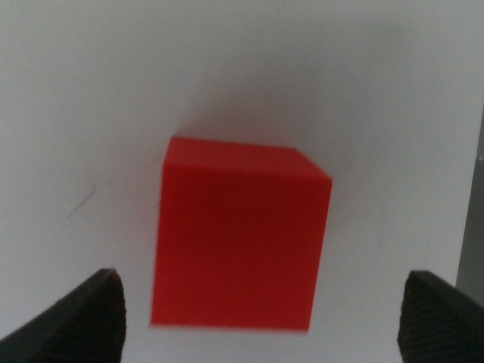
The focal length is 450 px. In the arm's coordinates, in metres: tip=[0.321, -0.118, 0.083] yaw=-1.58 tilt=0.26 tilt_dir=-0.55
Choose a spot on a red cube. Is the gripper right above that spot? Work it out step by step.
Red cube: at (245, 192)
Where the gripper would land: (251, 284)
Offset right in the picture: about -0.002 m
Offset up in the picture: about 0.028 m
Picture right, in the arm's axes = (cos(yaw), sin(yaw)) = (cos(-1.58), sin(-1.58)) = (-0.009, -1.000)
Picture up, in the arm's axes = (-sin(yaw), cos(yaw)) = (1.000, -0.009)
Move = offset right * picture right + offset up * picture up = -0.002 * (-0.009, -1.000) + 0.028 * (1.000, -0.009) = (0.028, 0.002) m
New position = tip + move = (0.321, -0.118) + (0.028, 0.002) = (0.349, -0.116) m
Distance to move = sqrt(0.028^2 + 0.002^2) = 0.028 m
Lined up (within 0.02 m)? 0.028 >= 0.02, so no
